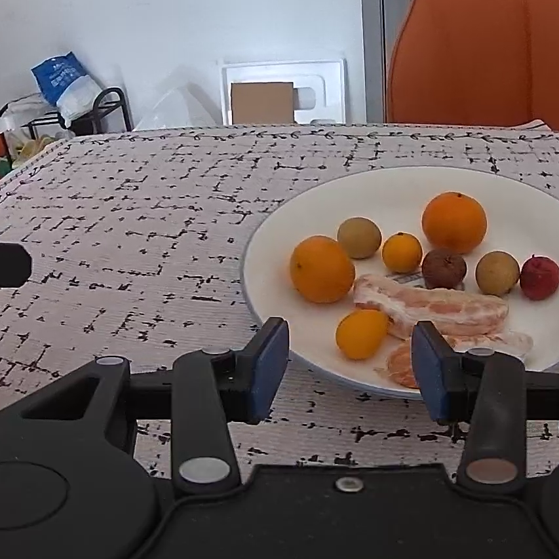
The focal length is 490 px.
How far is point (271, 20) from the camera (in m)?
1.67
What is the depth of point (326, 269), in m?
0.26
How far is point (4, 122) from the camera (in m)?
1.71
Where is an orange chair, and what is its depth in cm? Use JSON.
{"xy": [529, 56], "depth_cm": 74.1}
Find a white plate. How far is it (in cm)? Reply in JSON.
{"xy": [545, 225], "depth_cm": 29.6}
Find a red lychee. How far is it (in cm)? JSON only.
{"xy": [540, 276], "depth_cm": 25.9}
